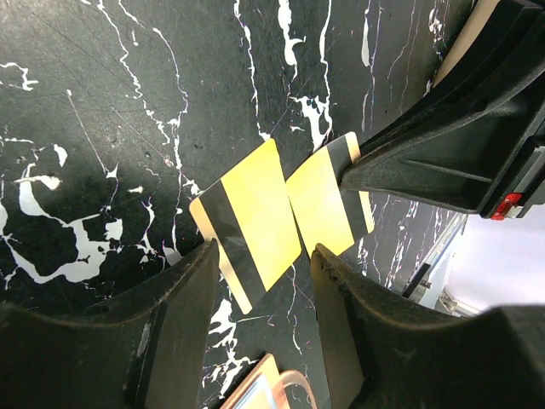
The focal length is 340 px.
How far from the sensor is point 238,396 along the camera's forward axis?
0.201 meters

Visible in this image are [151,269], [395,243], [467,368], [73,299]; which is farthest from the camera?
[395,243]

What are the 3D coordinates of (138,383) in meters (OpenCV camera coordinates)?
(-0.025, 0.035, 0.065)

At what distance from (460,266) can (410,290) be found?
1.025ft

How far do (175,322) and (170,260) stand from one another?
5.2 cm

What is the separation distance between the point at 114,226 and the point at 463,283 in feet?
2.643

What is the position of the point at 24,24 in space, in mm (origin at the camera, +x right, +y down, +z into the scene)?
(-58, -44, 79)

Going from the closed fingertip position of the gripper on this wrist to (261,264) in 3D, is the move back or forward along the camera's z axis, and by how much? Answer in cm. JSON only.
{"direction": "forward", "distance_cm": 3.3}

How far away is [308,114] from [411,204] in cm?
23.5

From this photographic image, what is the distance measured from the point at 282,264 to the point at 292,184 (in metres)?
0.050

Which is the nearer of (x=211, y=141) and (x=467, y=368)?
(x=467, y=368)

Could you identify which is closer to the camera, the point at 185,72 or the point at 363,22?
the point at 185,72

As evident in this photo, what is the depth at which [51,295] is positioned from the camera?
0.341 ft

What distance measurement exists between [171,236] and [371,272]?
25.1 centimetres

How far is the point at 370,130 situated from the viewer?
232 mm

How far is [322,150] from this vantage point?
18.9cm

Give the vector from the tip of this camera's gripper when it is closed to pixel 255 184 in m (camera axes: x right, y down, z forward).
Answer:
(-0.003, -0.030, 0.010)

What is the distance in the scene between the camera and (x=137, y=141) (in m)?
0.109

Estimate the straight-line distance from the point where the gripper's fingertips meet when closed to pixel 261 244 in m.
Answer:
0.028

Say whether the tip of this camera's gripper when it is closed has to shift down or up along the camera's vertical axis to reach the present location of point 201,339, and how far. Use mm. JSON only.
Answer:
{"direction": "down", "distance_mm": 29}

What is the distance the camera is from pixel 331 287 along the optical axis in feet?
0.337

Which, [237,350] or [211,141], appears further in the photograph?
[237,350]

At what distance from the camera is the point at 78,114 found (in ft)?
0.307

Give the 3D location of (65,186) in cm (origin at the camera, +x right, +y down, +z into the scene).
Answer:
(-5.9, -0.6, 9.7)

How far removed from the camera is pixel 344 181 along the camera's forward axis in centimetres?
20.5

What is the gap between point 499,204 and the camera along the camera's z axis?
17.9cm

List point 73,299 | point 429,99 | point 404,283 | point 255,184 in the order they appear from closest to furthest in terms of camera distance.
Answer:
1. point 73,299
2. point 255,184
3. point 429,99
4. point 404,283
